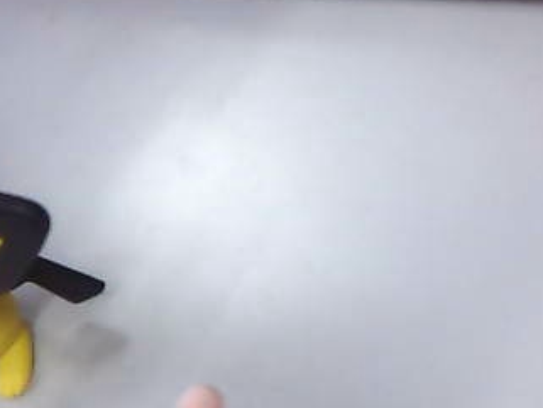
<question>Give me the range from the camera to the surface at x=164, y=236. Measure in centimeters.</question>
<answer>The camera is 17 centimeters from the surface at x=164, y=236.</answer>
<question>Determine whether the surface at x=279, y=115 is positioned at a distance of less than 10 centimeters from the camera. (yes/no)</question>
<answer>no</answer>
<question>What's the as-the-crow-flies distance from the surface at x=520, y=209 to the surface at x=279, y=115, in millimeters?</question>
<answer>Around 62 millimeters.</answer>
